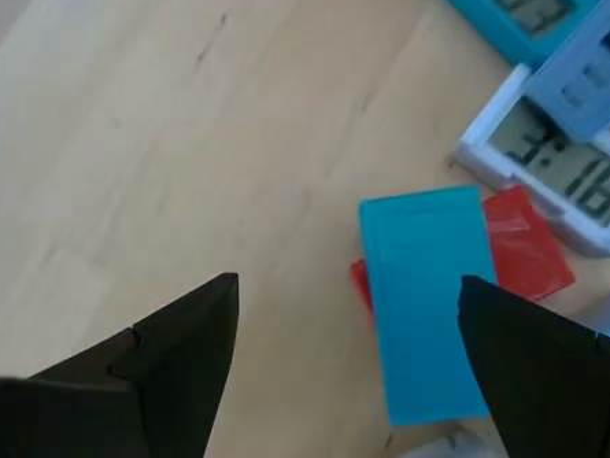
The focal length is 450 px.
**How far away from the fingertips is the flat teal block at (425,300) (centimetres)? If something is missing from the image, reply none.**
2.6 cm

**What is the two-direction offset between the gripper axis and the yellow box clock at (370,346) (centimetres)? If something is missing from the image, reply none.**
none

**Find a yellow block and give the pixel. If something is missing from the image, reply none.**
none

